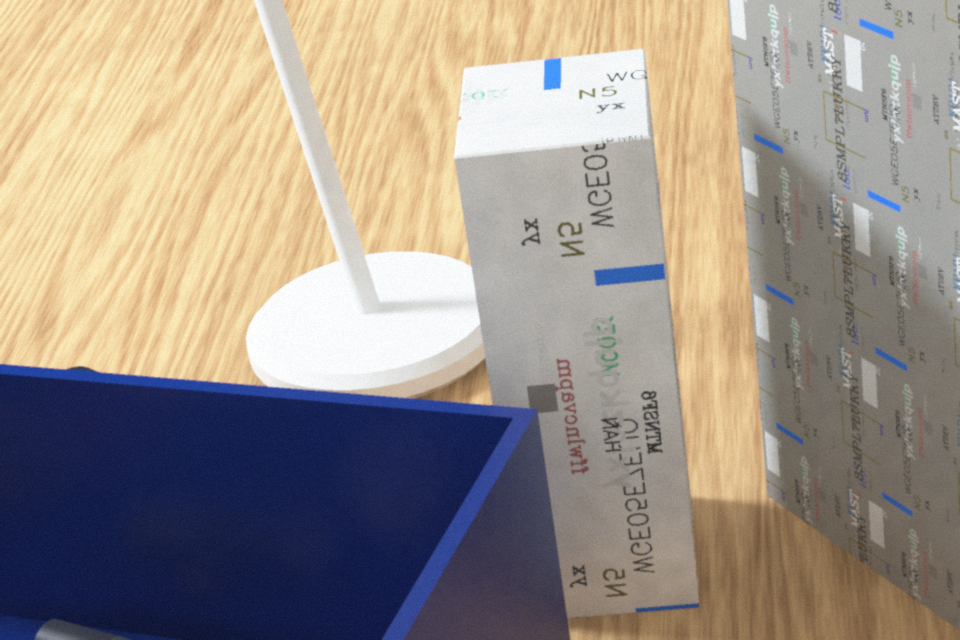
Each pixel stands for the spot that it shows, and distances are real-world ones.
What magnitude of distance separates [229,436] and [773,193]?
21.3cm

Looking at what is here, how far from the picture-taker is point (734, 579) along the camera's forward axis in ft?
2.68

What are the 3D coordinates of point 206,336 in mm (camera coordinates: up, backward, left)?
(-8, -1033, 131)

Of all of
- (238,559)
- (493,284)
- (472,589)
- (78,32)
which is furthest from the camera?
(78,32)

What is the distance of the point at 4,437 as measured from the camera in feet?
2.63

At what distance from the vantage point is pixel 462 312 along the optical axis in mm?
983

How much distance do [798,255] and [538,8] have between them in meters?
0.59

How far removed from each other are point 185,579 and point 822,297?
25.9cm

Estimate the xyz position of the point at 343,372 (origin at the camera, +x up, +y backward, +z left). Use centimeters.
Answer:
(-2.3, -95.2, 6.0)

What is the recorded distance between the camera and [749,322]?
3.205 ft

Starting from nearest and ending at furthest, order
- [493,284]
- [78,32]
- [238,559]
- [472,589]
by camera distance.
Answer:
[472,589] < [493,284] < [238,559] < [78,32]

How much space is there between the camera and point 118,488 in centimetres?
79.5

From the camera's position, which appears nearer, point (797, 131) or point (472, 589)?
point (472, 589)

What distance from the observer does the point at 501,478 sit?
2.256ft

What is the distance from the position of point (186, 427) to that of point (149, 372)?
250 millimetres

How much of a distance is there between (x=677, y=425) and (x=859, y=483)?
0.264 feet

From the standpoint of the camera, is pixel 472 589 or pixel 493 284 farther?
pixel 493 284

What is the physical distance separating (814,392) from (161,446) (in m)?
0.24

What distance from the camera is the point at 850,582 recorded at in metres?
0.81

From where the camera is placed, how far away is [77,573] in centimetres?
82.7

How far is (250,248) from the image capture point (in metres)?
1.11

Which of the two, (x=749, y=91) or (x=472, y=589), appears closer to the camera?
(x=472, y=589)

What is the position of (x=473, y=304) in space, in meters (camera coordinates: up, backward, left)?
(0.007, -0.988, 0.003)
